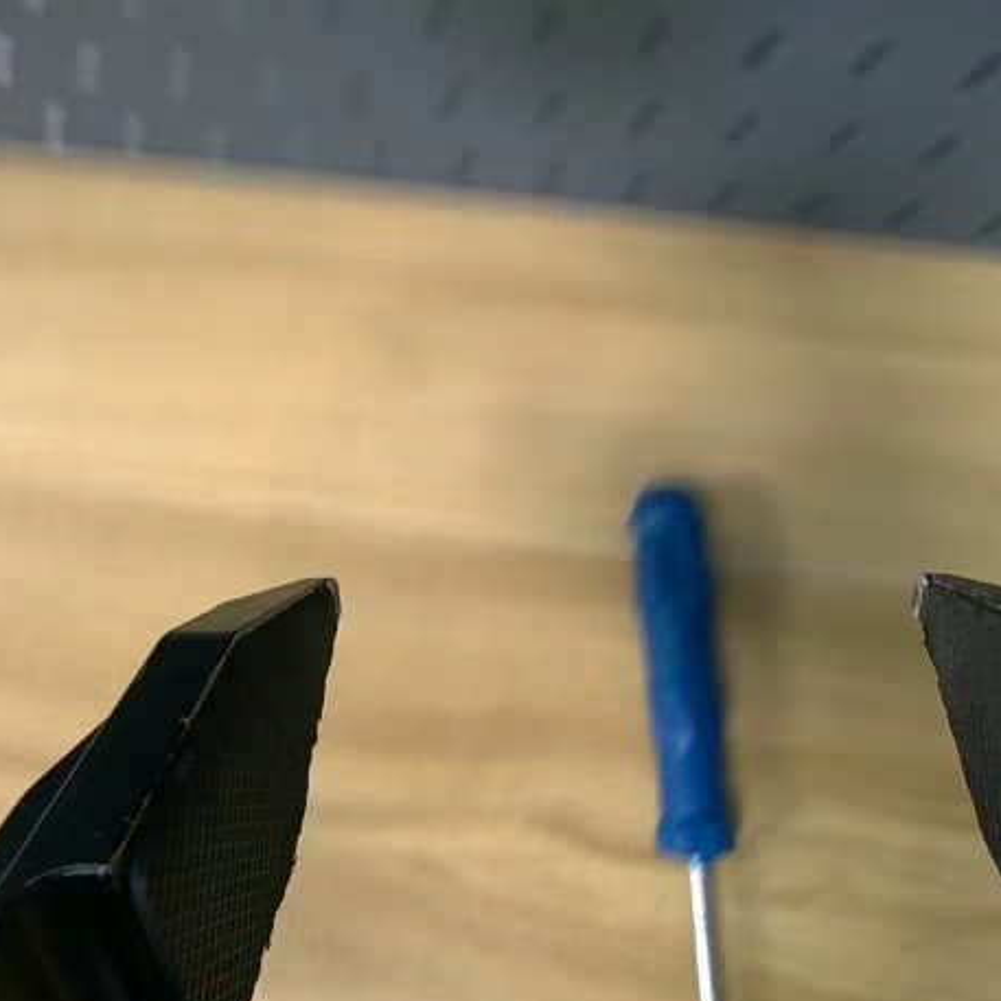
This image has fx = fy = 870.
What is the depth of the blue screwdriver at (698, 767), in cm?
19.3
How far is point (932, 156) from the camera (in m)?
0.215
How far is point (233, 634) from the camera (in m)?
0.075
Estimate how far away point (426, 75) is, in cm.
22.9
